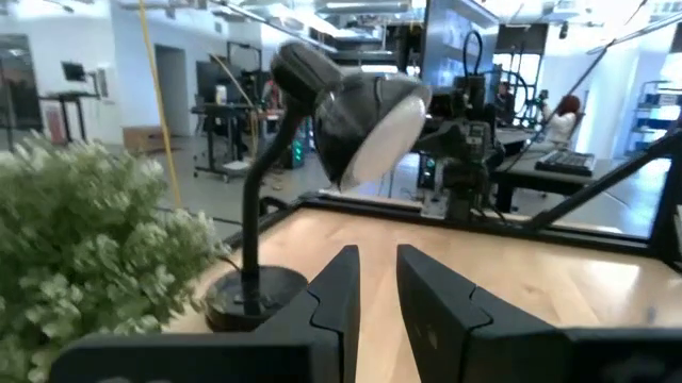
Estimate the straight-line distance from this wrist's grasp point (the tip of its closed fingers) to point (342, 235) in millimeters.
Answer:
567

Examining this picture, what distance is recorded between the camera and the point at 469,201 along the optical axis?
729 millimetres

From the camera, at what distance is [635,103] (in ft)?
14.52

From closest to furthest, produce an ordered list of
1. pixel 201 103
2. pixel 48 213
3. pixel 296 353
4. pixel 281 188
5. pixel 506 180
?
pixel 296 353
pixel 48 213
pixel 506 180
pixel 281 188
pixel 201 103

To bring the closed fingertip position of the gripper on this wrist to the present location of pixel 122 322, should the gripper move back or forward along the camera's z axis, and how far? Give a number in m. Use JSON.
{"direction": "forward", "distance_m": 0.081}

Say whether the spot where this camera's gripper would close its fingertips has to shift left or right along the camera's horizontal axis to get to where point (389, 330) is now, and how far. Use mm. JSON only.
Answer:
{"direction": "right", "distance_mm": 43}

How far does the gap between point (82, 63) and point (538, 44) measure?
607.7cm

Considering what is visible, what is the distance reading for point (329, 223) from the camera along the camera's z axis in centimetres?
73.0

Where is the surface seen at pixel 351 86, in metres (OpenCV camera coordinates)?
(0.006, -0.095, 0.301)

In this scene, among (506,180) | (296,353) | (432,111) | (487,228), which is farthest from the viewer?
(506,180)

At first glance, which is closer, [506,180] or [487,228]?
[487,228]

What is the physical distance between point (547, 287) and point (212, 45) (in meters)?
5.79

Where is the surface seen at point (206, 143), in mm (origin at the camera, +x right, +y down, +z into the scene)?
(-2090, -792, 5233)

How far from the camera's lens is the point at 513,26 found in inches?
179.05

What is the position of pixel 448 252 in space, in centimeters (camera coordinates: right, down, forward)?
(18.7, 10.3, 61.7)

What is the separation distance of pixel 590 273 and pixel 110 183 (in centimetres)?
66.3

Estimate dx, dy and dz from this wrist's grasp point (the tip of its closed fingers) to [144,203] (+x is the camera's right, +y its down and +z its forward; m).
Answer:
(-0.145, -0.013, 0.123)

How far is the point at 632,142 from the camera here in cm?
450.3

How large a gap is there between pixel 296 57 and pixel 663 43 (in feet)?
19.06

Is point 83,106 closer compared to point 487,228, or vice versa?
point 487,228

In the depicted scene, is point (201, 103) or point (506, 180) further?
point (201, 103)

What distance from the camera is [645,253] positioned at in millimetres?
635

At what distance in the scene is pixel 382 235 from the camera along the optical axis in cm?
68.2

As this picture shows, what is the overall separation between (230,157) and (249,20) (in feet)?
7.29

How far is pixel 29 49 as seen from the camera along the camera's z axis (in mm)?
4300

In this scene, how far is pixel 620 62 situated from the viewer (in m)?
4.42

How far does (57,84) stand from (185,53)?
5.501 feet
